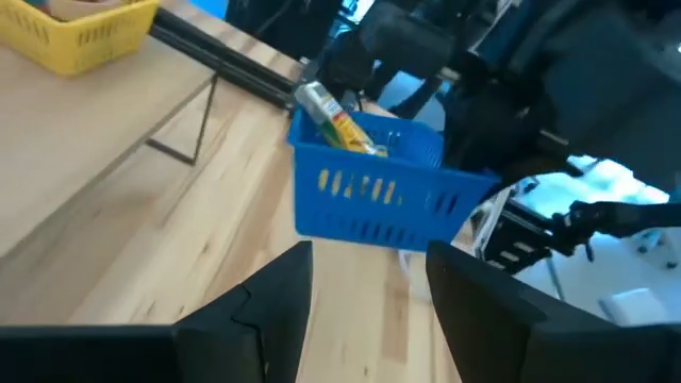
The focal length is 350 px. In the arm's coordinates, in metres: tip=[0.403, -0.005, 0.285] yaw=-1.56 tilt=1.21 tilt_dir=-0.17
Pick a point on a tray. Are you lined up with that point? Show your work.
Tray: pixel (378, 192)
Spot straight below the gripper: below the picture
Gap right in the picture: about 0.023 m
Gap up in the picture: about 0.069 m
Picture right, in the arm's axes = (cos(yaw), sin(yaw)) = (cos(-1.56), sin(-1.56)) = (0.011, -1.000)
Picture up, in the arm's axes = (-sin(yaw), cos(yaw)) = (1.000, 0.011)
Move = gap right * picture right + gap up * picture up = 0.023 * (0.011, -1.000) + 0.069 * (1.000, 0.011) = (0.069, -0.022) m
Target = tip + move = (0.403, -0.005) + (0.069, -0.022) = (0.472, -0.027) m
Length of the move = sqrt(0.069^2 + (-0.022)^2) = 0.072 m
Lined up (within 0.02 m)? 0.072 >= 0.02, so no
